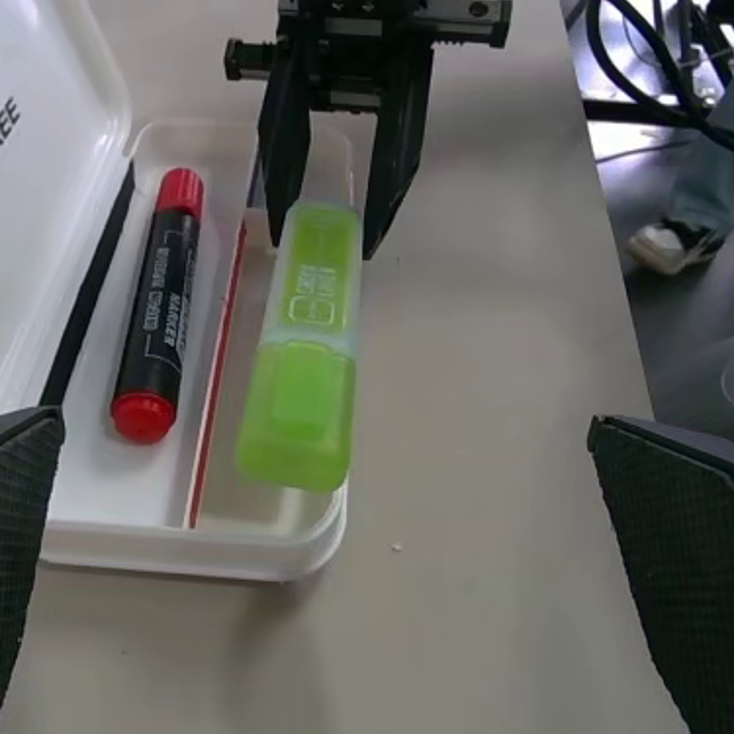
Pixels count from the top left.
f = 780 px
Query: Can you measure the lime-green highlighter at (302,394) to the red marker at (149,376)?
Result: 68 millimetres.
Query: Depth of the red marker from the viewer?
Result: 221 millimetres.
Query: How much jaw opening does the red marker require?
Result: 17 millimetres.
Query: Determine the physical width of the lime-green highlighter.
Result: 22 millimetres.
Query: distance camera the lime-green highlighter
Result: 168 millimetres.
